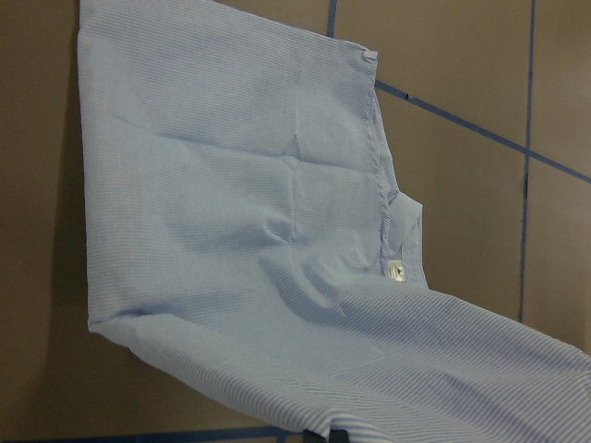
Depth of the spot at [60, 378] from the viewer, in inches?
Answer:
13.2 in, roughly.
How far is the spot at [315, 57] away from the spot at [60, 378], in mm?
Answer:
roughly 389 mm
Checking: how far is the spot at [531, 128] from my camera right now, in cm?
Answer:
Close to 69.3 cm.
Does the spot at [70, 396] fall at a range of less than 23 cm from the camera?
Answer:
no
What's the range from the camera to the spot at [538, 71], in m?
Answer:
0.717 m from the camera.
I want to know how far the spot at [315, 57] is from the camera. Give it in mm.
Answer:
It's roughly 467 mm from the lens.
